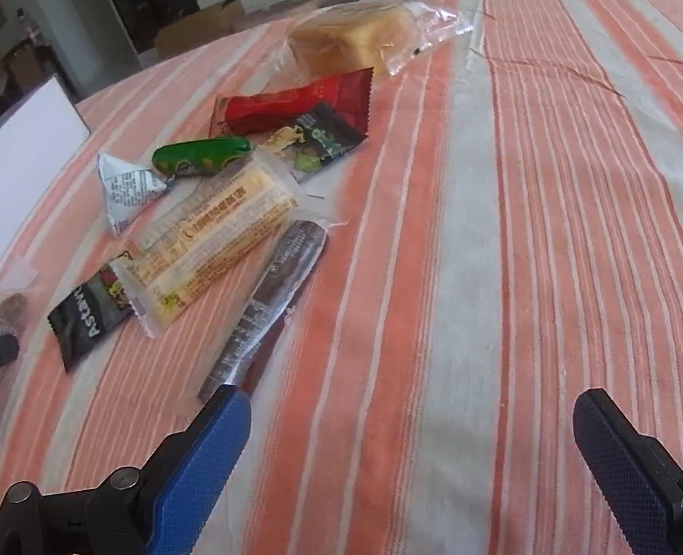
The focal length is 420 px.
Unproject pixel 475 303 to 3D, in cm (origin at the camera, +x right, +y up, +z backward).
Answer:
(5.0, -1.0, -15.2)

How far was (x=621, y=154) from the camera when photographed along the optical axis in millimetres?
172

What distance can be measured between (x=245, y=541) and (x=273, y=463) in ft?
0.103

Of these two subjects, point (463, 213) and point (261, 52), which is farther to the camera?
point (261, 52)

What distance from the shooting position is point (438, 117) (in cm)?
23.3

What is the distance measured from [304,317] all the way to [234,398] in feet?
0.224

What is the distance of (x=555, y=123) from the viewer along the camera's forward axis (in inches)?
7.90

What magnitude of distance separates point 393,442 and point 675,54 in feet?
1.128

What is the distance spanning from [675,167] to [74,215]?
44.5cm

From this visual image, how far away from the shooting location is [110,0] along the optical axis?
8.358 ft

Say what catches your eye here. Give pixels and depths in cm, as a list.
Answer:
- green pack (203, 156): 25.8 cm
- dark snack stick (271, 306): 16.7 cm
- grey triangular pack (124, 183): 25.7 cm
- yellow wafer pack (216, 238): 19.9 cm
- black packet (90, 320): 20.6 cm
- red pack (298, 102): 25.1 cm

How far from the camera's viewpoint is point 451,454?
0.121 m

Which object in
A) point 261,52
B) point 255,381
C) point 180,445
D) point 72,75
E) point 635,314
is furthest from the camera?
point 72,75

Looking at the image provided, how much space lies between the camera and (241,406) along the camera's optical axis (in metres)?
0.114

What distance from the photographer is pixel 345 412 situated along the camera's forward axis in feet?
0.468

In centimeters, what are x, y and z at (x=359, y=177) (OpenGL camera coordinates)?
(0.9, 5.3, -21.8)

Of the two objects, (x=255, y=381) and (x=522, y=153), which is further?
(x=522, y=153)

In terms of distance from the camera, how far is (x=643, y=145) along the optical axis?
6.75 inches
